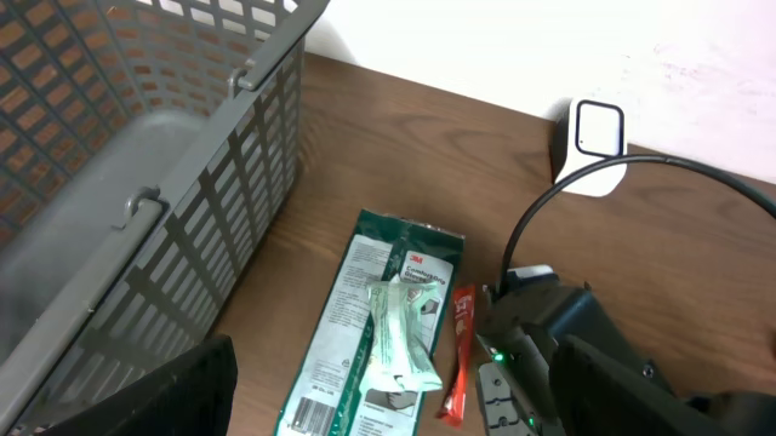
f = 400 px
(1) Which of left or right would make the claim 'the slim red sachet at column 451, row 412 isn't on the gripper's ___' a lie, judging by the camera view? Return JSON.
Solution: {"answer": "right"}
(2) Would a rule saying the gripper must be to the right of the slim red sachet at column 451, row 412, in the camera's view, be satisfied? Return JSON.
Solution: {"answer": "no"}
